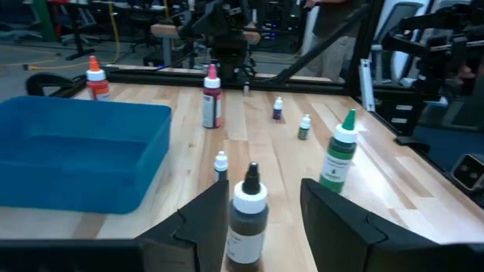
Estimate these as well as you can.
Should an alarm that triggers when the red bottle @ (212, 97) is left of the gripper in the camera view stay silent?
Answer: No
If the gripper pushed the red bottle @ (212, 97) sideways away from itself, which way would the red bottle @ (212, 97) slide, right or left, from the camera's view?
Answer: Left
